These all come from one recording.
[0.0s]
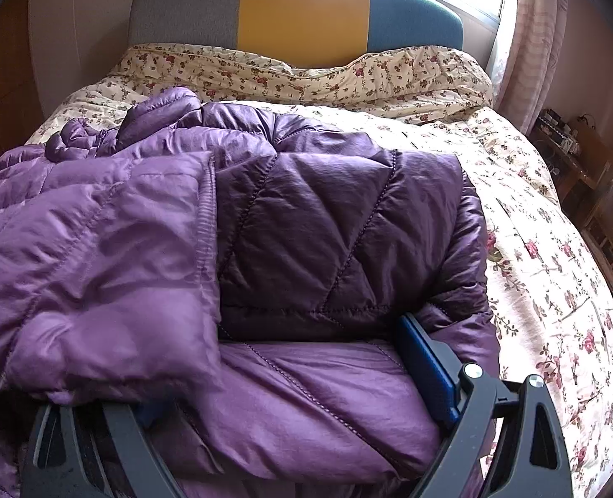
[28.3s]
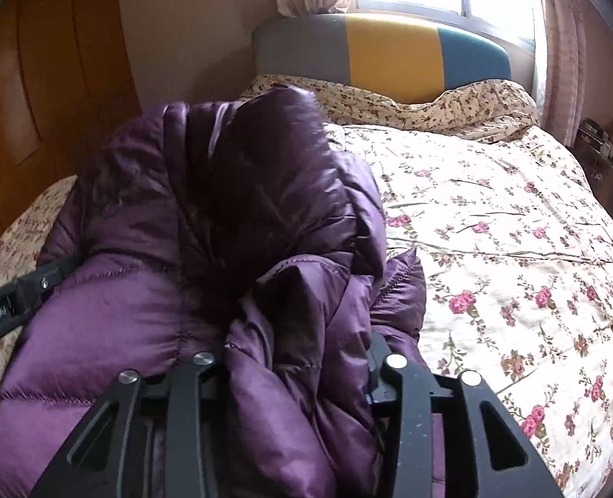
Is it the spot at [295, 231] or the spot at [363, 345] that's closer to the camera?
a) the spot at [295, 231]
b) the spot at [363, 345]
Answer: b)
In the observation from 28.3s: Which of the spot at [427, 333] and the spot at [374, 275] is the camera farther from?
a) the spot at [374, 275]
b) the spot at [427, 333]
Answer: b)
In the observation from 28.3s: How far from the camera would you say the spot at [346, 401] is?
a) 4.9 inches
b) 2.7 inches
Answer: b)
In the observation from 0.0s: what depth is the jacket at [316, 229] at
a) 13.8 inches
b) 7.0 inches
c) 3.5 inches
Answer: c)
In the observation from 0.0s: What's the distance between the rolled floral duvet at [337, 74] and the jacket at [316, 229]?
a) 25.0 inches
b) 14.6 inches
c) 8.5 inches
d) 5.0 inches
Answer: a)
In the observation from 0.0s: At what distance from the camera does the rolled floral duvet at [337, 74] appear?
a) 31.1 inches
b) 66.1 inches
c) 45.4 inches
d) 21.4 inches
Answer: d)
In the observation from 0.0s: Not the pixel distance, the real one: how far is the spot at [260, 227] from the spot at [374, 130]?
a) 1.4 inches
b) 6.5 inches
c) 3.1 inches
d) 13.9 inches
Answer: d)
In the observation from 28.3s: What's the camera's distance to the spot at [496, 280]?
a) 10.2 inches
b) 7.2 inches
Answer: b)
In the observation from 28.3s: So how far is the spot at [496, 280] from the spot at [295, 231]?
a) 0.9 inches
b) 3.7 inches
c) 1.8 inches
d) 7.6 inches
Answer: d)
